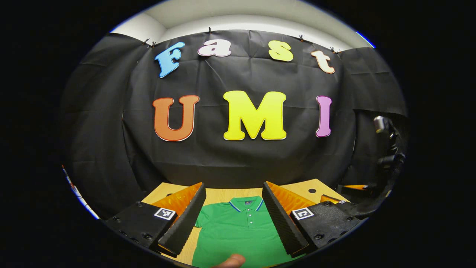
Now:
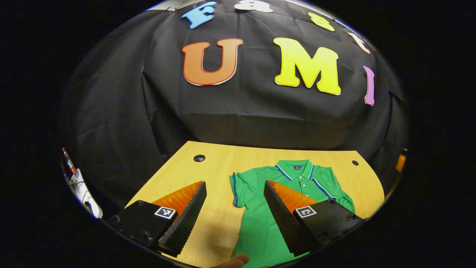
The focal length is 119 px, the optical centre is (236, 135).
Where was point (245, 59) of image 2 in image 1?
[201, 117]
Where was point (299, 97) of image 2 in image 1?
[245, 148]
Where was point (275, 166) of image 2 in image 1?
[228, 202]
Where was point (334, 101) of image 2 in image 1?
[280, 144]
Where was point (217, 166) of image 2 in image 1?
hidden
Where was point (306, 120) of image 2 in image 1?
[253, 165]
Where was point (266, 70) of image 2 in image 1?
[217, 126]
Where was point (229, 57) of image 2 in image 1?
[188, 116]
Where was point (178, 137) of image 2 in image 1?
[154, 179]
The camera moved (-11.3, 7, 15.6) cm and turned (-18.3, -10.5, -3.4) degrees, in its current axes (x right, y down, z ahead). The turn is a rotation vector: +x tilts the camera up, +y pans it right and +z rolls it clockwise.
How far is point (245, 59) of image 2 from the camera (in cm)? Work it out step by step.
In image 1: (201, 117)
Lens distortion: too large to triangulate
Estimated depth ≈ 42.6 cm
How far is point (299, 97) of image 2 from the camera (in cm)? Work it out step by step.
In image 1: (245, 148)
Lens distortion: too large to triangulate
Estimated depth ≈ 44.2 cm
